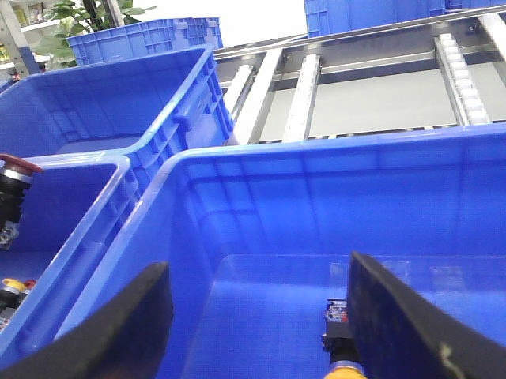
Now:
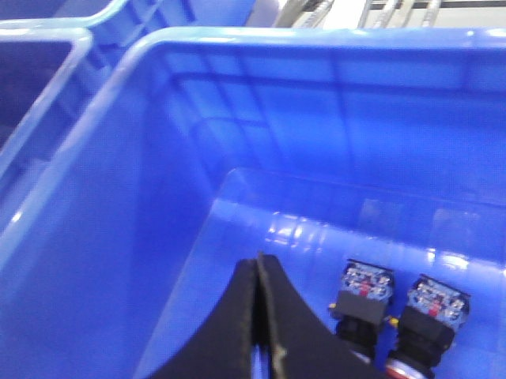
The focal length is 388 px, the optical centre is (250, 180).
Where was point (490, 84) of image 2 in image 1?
[392, 164]
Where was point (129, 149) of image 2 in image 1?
[164, 229]
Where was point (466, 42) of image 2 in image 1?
[373, 141]
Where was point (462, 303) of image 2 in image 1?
hidden
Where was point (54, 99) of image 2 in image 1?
[108, 199]
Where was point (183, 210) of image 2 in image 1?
[194, 286]
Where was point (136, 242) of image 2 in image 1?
hidden
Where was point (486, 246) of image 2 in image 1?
[420, 282]
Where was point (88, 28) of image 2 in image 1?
[124, 155]
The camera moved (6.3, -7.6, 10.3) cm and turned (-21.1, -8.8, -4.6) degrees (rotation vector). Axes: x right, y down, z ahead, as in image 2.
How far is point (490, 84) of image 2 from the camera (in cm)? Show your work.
Same point in image 1: (392, 164)
Lens distortion: small
Without the rotation = (392, 164) rotated by (21.1, 8.8, 4.6) degrees = (488, 21)
Parallax in y = 21 − 84 = -63 px
Pixels from centre = 21 − 180 = -159 px
Depth = (focal length × move down − pixels from centre × move ahead) / parallax = (388 × (-7.6) − (-159) × 10.3) / (-63) = (-2948.8 − (-1637.7)) / (-63) = -1311.1 / (-63) = 20.8 cm
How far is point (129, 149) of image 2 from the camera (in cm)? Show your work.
Same point in image 1: (164, 229)
Lens distortion: small
Without the rotation = (164, 229) rotated by (21.1, 8.8, 4.6) degrees = (226, 80)
Parallax in x = 226 − 129 = 97 px
Pixels from centre = 226 − 250 = -24 px
Depth = (focal length × move right − pixels from centre × move ahead) / parallax = (388 × 6.3 − (-24) × 10.3) / 97 = (2444.4 − (-247.2)) / 97 = 2691.6 / 97 = 27.7 cm
